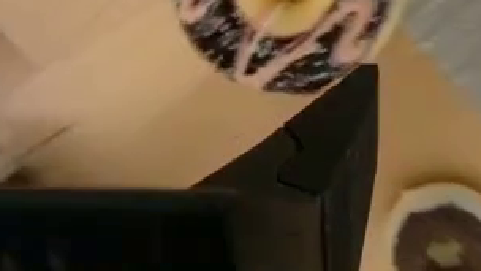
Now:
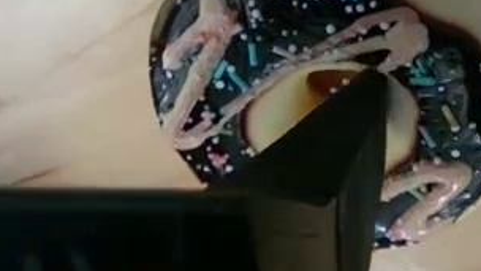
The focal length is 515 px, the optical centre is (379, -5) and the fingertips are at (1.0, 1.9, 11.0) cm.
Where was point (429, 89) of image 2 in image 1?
out of view
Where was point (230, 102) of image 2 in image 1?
out of view
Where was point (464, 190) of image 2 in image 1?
[377, 9]
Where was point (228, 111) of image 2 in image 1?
out of view
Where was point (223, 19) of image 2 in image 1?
out of view
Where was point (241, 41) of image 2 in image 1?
out of view
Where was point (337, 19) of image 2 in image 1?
out of view
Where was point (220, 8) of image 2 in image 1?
out of view
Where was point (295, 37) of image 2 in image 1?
out of view
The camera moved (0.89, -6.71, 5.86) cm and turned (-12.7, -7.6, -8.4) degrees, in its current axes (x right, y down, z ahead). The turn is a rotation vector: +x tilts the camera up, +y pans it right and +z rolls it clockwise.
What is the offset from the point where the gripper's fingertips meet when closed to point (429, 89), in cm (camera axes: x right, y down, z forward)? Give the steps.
Match in image 1: out of view, so can't triangulate
Estimated depth ≈ 9.5 cm
Right of the camera = (x − centre x) × depth ÷ focal length = (429 − 379) × 9.5 ÷ 515 = 0.9 cm
Down from the camera = (y − centre y) × depth ÷ focal length = (89 − (-5)) × 9.5 ÷ 515 = 1.7 cm
Offset = (right, down, depth) − fingertips = (0.9, 1.7, 9.5) − (1.0, 1.9, 11.0) = (-0.1, -0.2, -1.5) cm
Between the fingers? yes
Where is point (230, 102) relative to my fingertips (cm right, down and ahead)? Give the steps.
Match in image 1: out of view, so can't triangulate
Estimated depth ≈ 10.1 cm
Right of the camera = (x − centre x) × depth ÷ focal length = (230 − 379) × 10.1 ÷ 515 = -2.9 cm
Down from the camera = (y − centre y) × depth ÷ focal length = (102 − (-5)) × 10.1 ÷ 515 = 2.1 cm
Offset = (right, down, depth) − fingertips = (-2.9, 2.1, 10.1) − (1.0, 1.9, 11.0) = (-3.9, 0.2, -0.9) cm
Between the fingers? maybe
